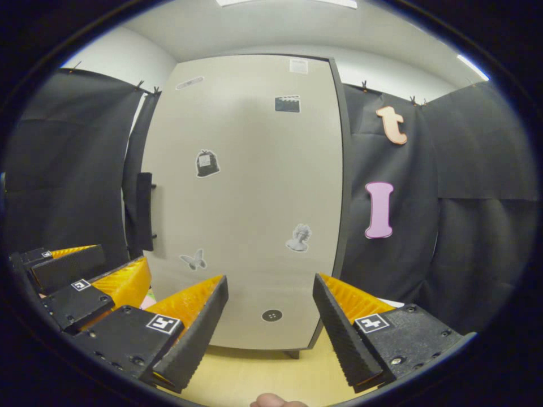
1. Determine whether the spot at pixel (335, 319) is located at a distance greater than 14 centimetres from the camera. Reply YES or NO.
NO.
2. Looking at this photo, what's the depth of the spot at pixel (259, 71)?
28 centimetres.
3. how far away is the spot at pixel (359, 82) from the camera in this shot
74 centimetres.
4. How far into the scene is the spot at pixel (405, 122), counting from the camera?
73 centimetres.
